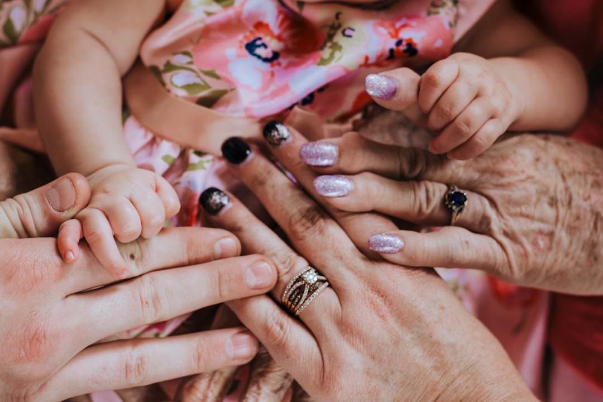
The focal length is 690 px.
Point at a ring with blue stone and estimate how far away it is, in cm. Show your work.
Location: (455, 202)
Endpoints: (453, 225), (454, 186)
Size in the image = sqrt((454 - 453)^2 + (225 - 186)^2) = 39 px
Actual size ≈ 1.7 cm
Distance from the camera = focal length * actual size / size in the image = 690 * 1.7 / 39 = 30.1 cm
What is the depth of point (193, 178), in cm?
31.0
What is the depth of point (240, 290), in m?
0.29
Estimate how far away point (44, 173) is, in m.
0.34
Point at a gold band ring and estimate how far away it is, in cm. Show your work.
Location: (303, 289)
Endpoints: (286, 308), (318, 272)
Size in the image = sqrt((318 - 286)^2 + (308 - 272)^2) = 48 px
Actual size ≈ 2.0 cm
Distance from the camera = focal length * actual size / size in the image = 690 * 2.0 / 48 = 28.8 cm
